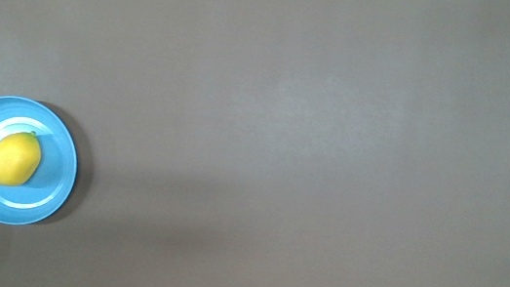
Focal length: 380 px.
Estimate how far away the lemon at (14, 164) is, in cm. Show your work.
True size ≈ 7.6 cm
Opposite edges: (14, 134), (14, 185)
Size in the image = 185 - 134 = 51 px
Distance = focal length × true size / size in the image = 380 × 7.6 / 51 = 56.6 cm
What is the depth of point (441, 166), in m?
0.58
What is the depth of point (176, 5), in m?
0.57
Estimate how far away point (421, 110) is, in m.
0.57
